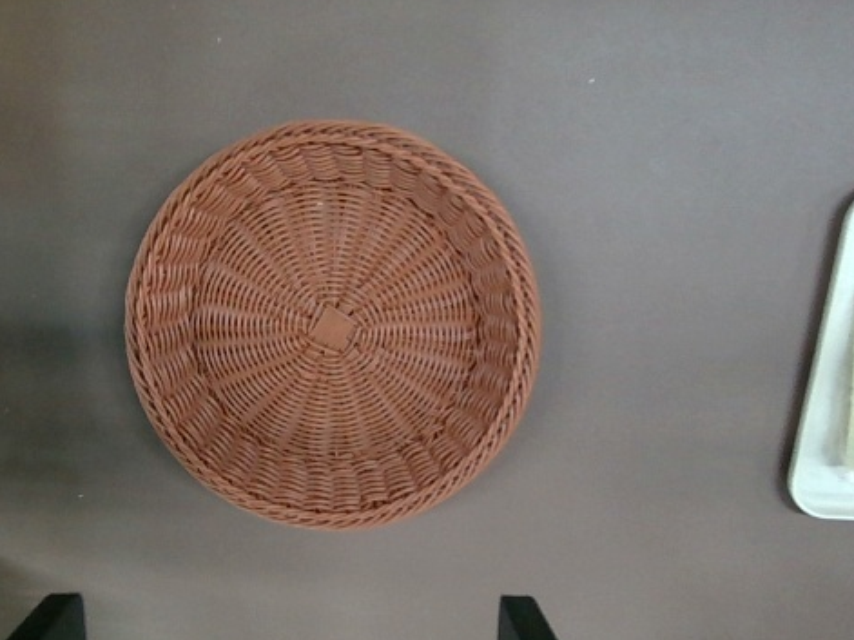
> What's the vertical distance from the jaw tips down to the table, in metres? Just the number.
0.399
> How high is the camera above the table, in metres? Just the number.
0.543
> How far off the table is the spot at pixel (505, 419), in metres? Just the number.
0.056
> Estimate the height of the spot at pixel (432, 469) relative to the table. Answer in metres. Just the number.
0.044
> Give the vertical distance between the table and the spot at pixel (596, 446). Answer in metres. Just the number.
0.000
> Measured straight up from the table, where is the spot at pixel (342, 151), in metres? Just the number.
0.044
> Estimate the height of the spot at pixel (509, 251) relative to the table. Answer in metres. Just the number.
0.058
